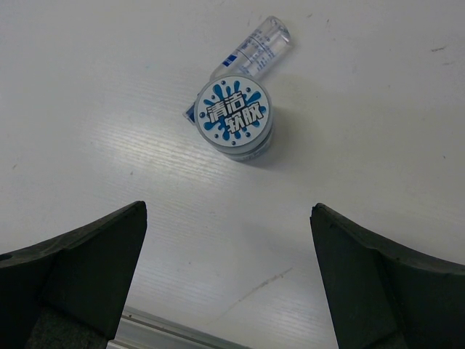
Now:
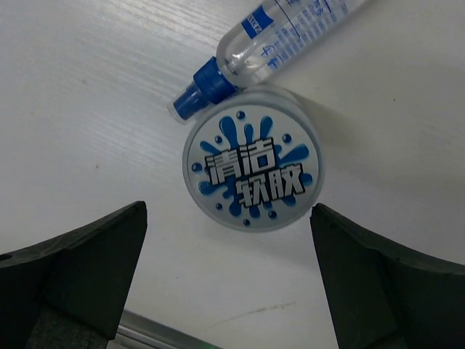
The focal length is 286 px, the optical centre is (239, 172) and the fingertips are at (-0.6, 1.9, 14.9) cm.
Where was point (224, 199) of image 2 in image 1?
[219, 130]
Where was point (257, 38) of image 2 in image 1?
[230, 65]
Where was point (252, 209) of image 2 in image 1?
[236, 134]
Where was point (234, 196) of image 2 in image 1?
[224, 128]
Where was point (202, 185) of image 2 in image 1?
[206, 124]
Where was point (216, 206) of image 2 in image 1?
[215, 136]
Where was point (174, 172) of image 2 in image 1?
[185, 167]
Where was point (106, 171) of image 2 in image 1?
[138, 176]
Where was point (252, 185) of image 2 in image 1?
[233, 119]
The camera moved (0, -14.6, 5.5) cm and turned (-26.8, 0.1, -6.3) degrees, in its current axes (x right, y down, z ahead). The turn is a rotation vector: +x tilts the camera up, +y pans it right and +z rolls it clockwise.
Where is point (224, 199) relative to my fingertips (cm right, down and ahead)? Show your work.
In image 1: (219, 130)
Lens distortion: small
Corrected for the turn = (219, 130) rotated by (26.8, -0.1, 6.3) degrees = (228, -32)
Disparity in y = -32 − 199 = -231 px
Pixels from centre = -32 − 172 = -204 px
Depth = (focal length × move down − pixels from centre × move ahead) ÷ disparity = (286 × (-14.6) − (-204) × 5.5) ÷ (-231) = (-4175.6 − (-1122)) ÷ (-231) = -3053.6 ÷ (-231) = 13.2 cm
Right of the camera = (x − centre x) × depth ÷ focal length = (224 − 239) × 13.2 ÷ 286 = -0.7 cm
Down from the camera = (y − centre y) × depth ÷ focal length = (199 − 172) × 13.2 ÷ 286 = 1.2 cm
Offset = (right, down, depth) − fingertips = (-0.7, 1.2, 13.2) − (-0.6, 1.9, 14.9) = (-0.1, -0.7, -1.7) cm
Would the fingertips close on that exact spot? maybe
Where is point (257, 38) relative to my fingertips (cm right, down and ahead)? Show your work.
In image 1: (230, 65)
Lens distortion: small
Corrected for the turn = (230, 65) rotated by (26.8, -0.1, 6.3) degrees = (252, -138)
Disparity in y = -138 − 38 = -176 px
Pixels from centre = -138 − 172 = -310 px
Depth = (focal length × move down − pixels from centre × move ahead) ÷ disparity = (286 × (-14.6) − (-310) × 5.5) ÷ (-176) = (-4175.6 − (-1705)) ÷ (-176) = -2470.6 ÷ (-176) = 14.0 cm
Right of the camera = (x − centre x) × depth ÷ focal length = (257 − 239) × 14.0 ÷ 286 = 0.9 cm
Down from the camera = (y − centre y) × depth ÷ focal length = (38 − 172) × 14.0 ÷ 286 = -6.6 cm
Offset = (right, down, depth) − fingertips = (0.9, -6.6, 14.0) − (-0.6, 1.9, 14.9) = (1.5, -8.5, -0.9) cm
Would the fingertips close on that exact spot? no
